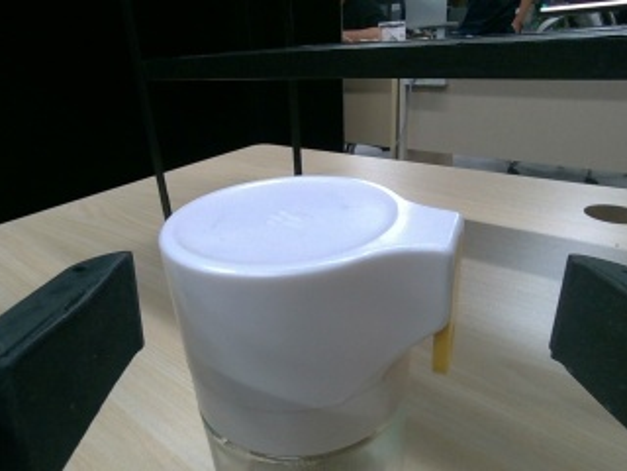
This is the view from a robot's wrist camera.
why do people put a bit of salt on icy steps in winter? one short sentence Salt lowers the freezing point of water, so the ice melts and the steps are less slippery.
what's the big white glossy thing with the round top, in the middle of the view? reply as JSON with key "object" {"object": "lid"}
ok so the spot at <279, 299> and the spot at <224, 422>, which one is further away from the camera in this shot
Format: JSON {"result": "spot at <224, 422>"}
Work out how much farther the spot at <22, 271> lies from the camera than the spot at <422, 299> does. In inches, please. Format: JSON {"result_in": 13.5}
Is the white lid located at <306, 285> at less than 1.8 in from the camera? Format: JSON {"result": false}
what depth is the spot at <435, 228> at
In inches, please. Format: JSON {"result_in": 3.6}
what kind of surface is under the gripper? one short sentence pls It's a light wood-look tabletop.
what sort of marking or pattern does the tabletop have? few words faint wood grain
